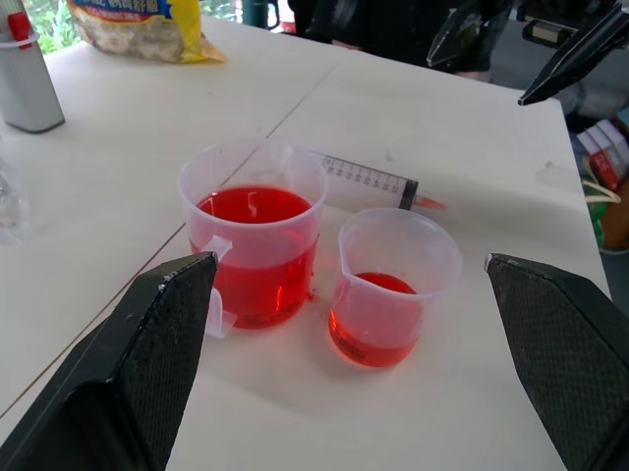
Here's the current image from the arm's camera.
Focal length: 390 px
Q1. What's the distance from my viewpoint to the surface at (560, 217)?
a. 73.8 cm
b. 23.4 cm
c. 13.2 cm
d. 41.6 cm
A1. d

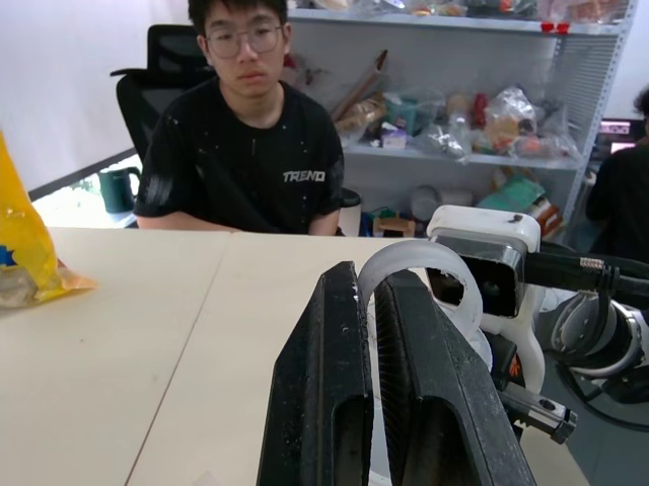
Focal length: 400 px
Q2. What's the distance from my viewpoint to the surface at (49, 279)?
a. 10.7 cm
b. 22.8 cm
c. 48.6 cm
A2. c

